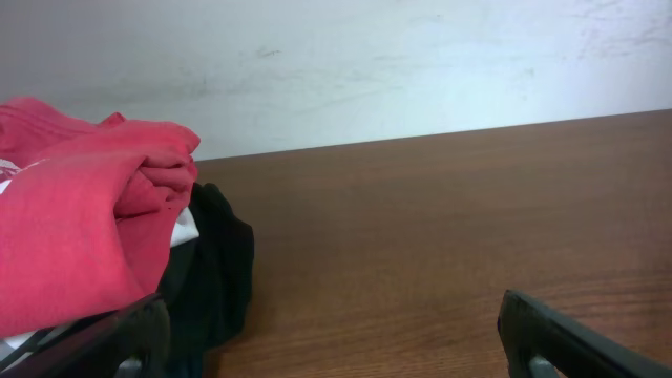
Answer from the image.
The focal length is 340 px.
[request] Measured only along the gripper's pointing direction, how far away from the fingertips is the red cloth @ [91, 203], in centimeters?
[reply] about 8.2 cm
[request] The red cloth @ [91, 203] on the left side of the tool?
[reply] yes
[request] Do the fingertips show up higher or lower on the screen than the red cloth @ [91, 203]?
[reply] lower
